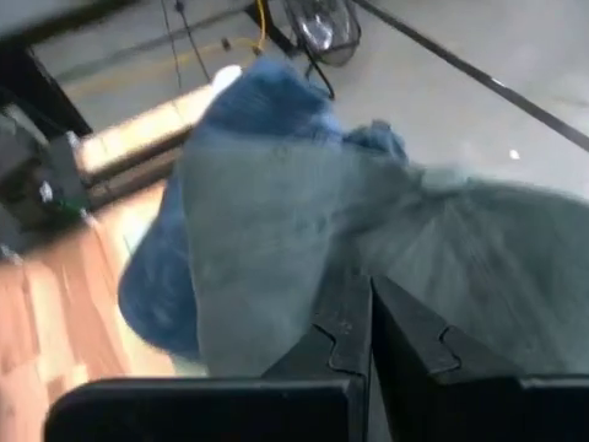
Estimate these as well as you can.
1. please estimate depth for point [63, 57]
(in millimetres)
2755 millimetres.
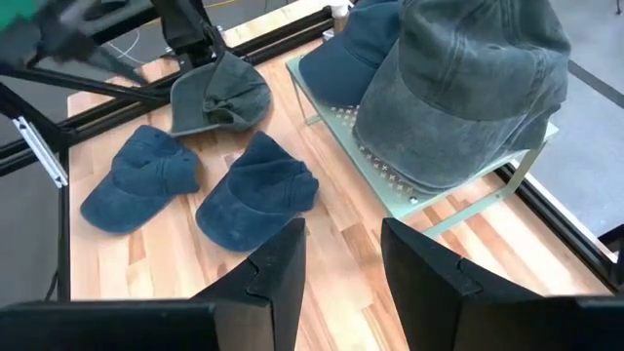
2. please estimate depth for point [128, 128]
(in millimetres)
713 millimetres.
